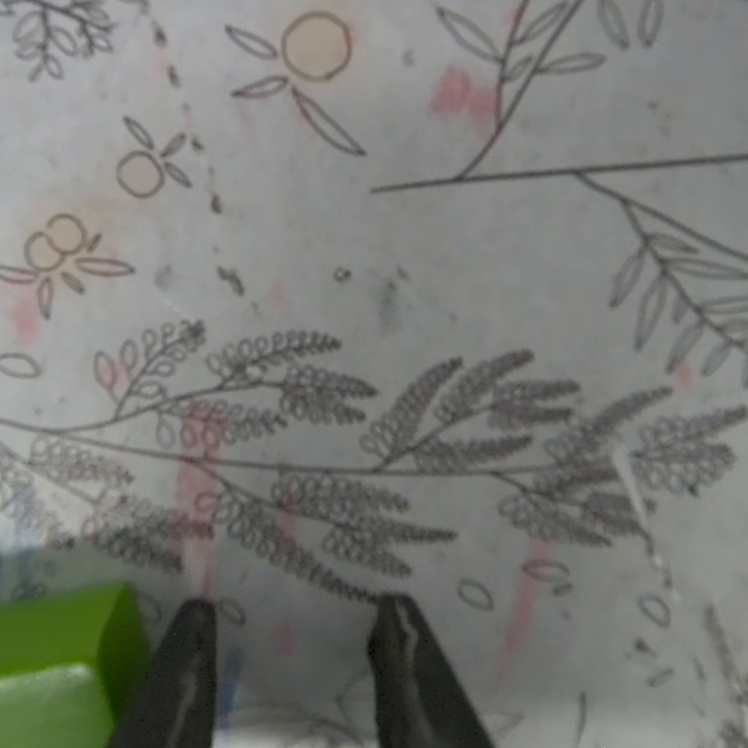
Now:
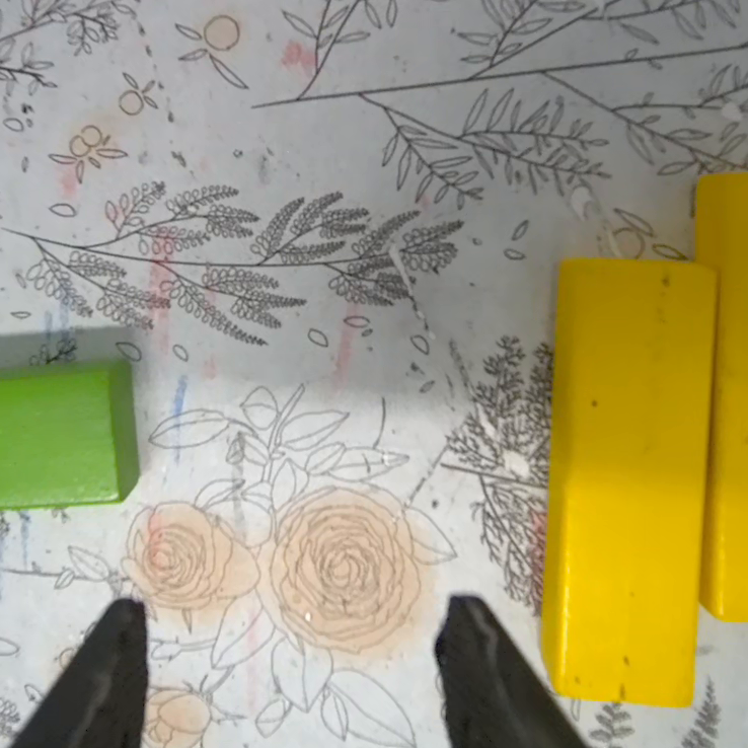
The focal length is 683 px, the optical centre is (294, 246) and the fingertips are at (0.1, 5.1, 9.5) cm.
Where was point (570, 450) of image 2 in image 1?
out of view
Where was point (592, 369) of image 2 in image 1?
out of view
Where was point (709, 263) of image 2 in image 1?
out of view
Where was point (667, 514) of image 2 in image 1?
out of view
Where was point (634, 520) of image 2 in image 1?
out of view
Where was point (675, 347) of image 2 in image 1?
out of view
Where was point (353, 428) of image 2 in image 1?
[528, 738]
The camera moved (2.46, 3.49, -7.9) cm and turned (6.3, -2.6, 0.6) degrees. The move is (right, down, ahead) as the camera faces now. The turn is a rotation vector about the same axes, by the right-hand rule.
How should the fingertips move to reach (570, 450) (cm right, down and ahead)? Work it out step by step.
In image 1: out of view, so can't triangulate
Depth by eye ≈ 15.1 cm
Right of the camera ≈ 6.1 cm
Down from the camera ≈ 4.2 cm
Offset = (right, down, depth) − fingertips = (6.1, 4.2, 15.1) − (0.1, 5.1, 9.5) = (6.0, -0.9, 5.6) cm
Between the fingers? no
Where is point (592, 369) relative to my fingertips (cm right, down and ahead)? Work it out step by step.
In image 1: out of view, so can't triangulate
Depth by eye ≈ 14.9 cm
Right of the camera ≈ 6.5 cm
Down from the camera ≈ 2.5 cm
Offset = (right, down, depth) − fingertips = (6.5, 2.5, 14.9) − (0.1, 5.1, 9.5) = (6.4, -2.6, 5.4) cm
Between the fingers? no
